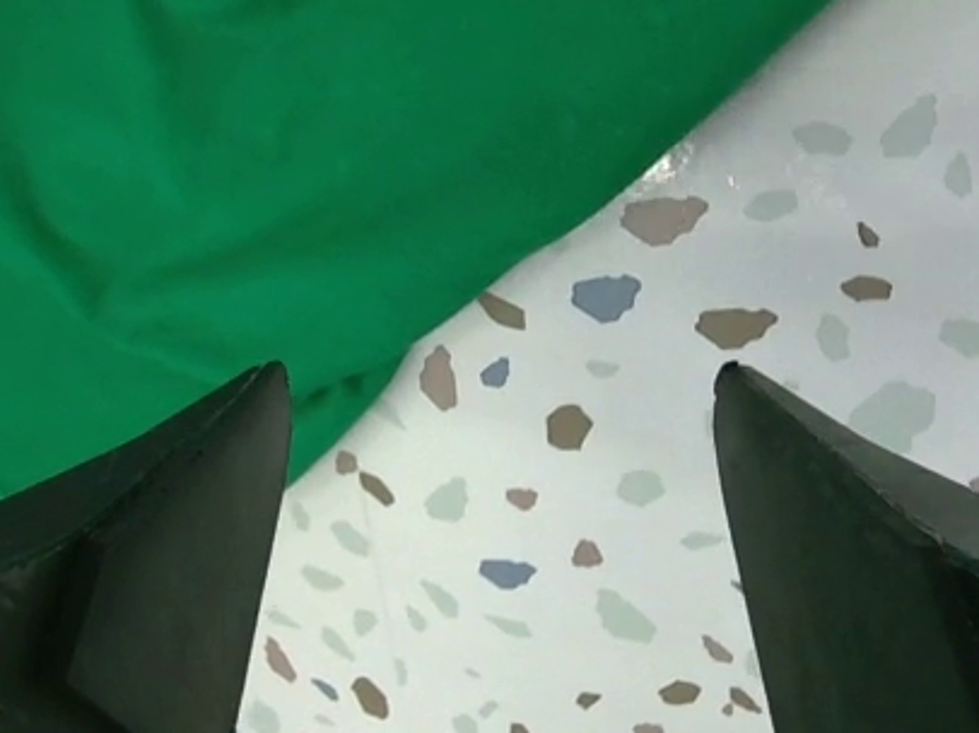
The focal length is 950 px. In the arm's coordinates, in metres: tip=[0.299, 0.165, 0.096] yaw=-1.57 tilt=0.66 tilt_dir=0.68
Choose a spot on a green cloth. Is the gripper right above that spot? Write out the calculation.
Green cloth: at (182, 30)
Where the gripper would land: (663, 229)
Offset right in the image ≈ -0.118 m
Offset up in the image ≈ 0.041 m
Image right, in the arm's axes = (cos(yaw), sin(yaw)) = (cos(-1.57), sin(-1.57)) = (0.001, -1.000)
Image up, in the arm's axes = (-sin(yaw), cos(yaw)) = (1.000, 0.001)
Move = offset right · image right + offset up · image up = -0.118 · (0.001, -1.000) + 0.041 · (1.000, 0.001) = (0.041, 0.118) m
Target = tip + move = (0.299, 0.165) + (0.041, 0.118) = (0.340, 0.283) m
Distance to move = √(0.041² + 0.118²) = 0.125 m
Lined up (within 0.02 m)? 0.125 ≥ 0.02, so no
